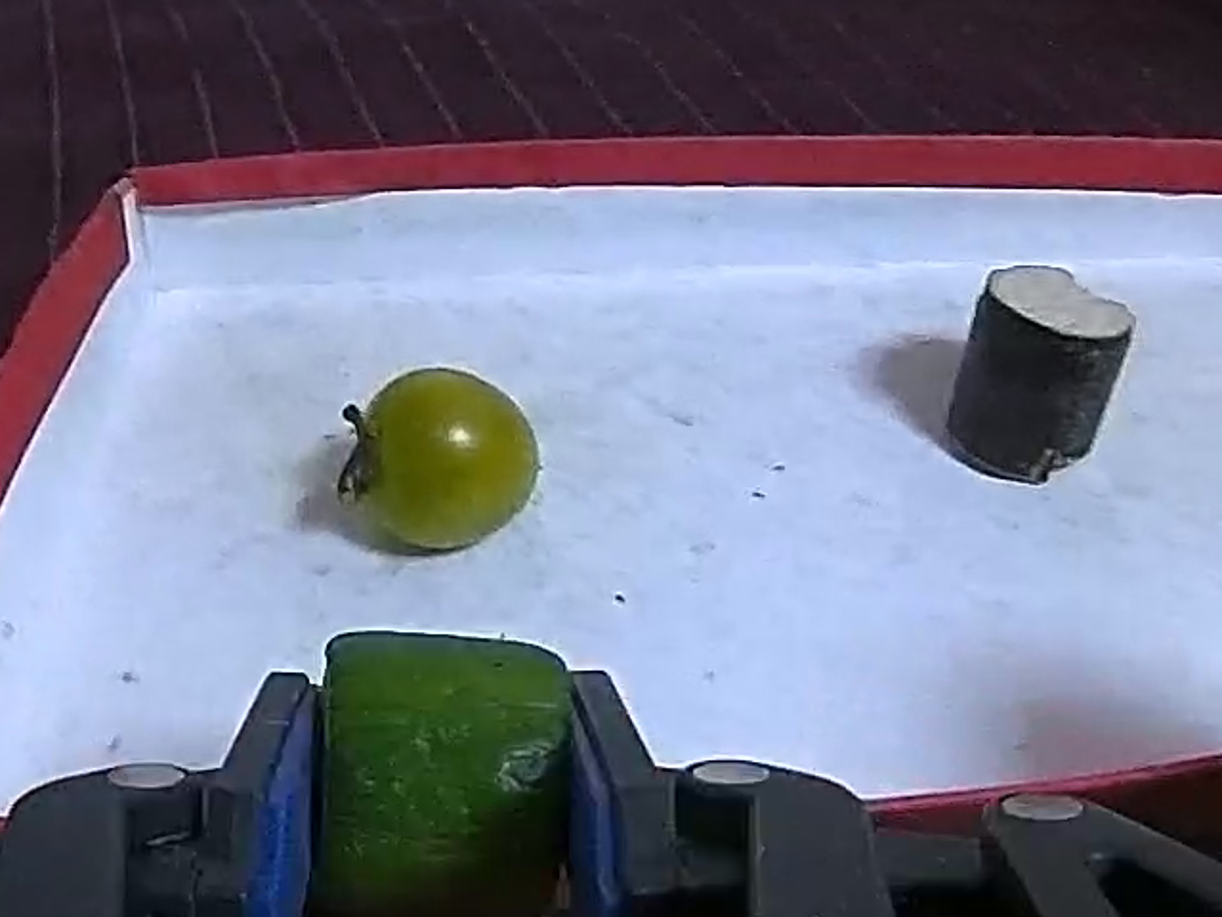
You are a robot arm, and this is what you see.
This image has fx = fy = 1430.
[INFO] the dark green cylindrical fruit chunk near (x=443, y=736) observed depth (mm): 133
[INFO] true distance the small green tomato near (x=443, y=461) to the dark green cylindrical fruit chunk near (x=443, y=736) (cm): 13
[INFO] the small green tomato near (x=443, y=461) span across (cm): 4
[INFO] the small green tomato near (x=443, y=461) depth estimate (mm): 260
